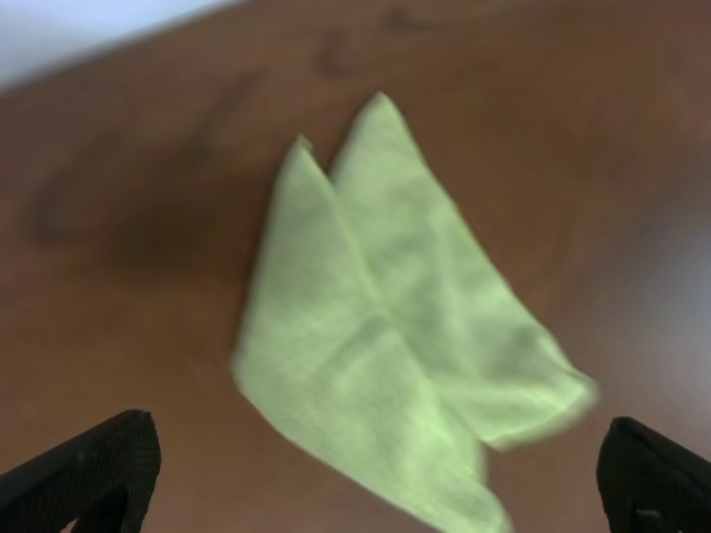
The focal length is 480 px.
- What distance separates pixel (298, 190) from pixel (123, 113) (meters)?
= 0.138
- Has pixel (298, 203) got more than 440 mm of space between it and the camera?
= No.
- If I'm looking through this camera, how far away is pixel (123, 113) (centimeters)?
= 34.1
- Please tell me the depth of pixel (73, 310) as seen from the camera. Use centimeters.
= 28.8
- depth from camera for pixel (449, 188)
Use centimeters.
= 37.7
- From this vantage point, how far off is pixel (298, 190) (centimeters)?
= 32.2
